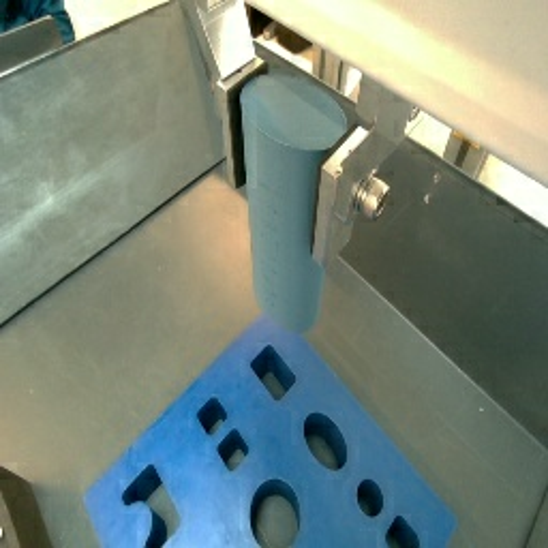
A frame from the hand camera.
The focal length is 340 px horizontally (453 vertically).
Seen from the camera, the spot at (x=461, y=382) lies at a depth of 38.6 cm.
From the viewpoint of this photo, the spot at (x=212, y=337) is 41.7 cm away.
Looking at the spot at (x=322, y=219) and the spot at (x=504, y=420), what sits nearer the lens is the spot at (x=322, y=219).
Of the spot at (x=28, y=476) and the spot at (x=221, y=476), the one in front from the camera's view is the spot at (x=221, y=476).
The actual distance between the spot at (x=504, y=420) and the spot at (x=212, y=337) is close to 33.9 cm.
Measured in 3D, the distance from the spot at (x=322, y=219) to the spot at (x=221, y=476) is 23.8 cm.
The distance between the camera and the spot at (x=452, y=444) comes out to 35.4 cm.
